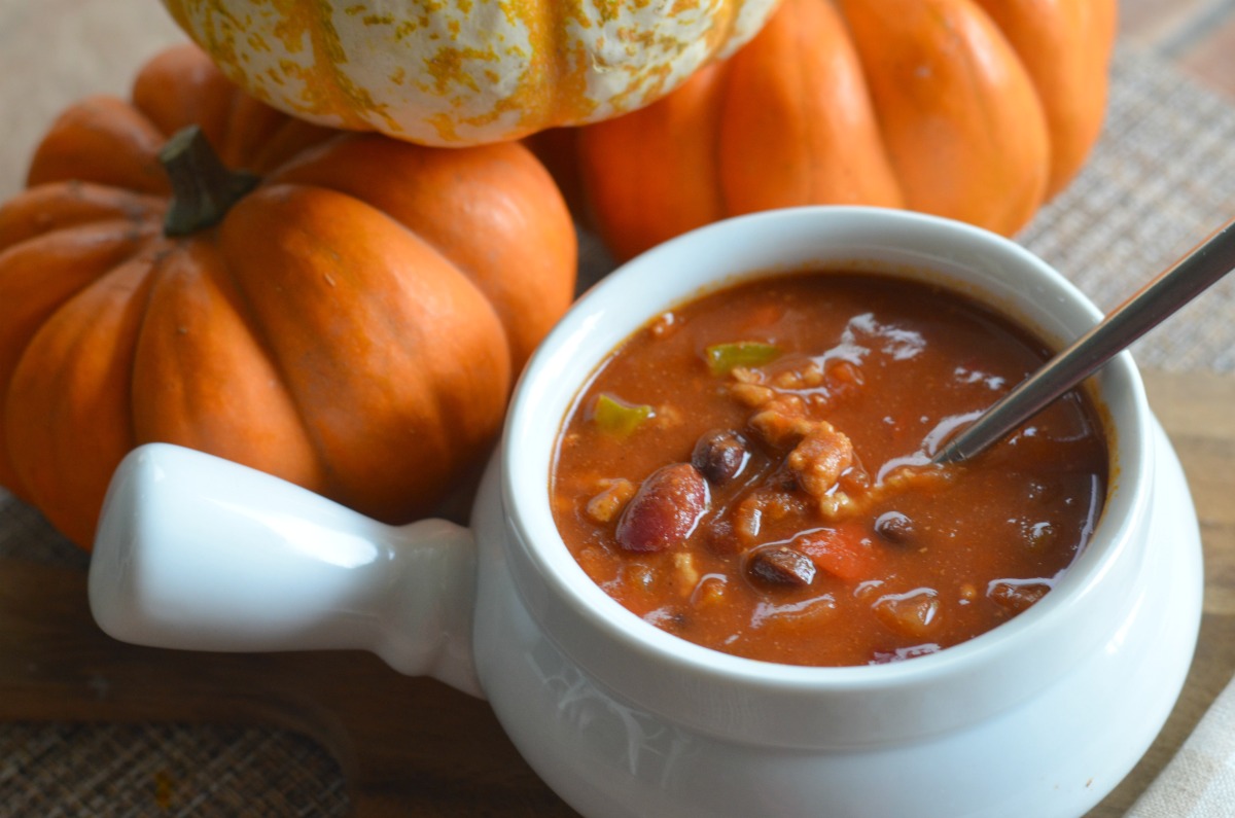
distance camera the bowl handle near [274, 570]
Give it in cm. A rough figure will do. approx. 34 cm
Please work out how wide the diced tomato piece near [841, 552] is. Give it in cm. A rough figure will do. approx. 1 cm
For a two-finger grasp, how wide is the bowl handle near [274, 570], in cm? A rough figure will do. approx. 3 cm
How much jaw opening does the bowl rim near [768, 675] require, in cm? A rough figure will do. approx. 11 cm
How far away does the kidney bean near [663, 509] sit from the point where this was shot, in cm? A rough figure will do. approx. 34 cm
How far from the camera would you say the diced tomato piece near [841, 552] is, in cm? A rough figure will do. approx. 34 cm
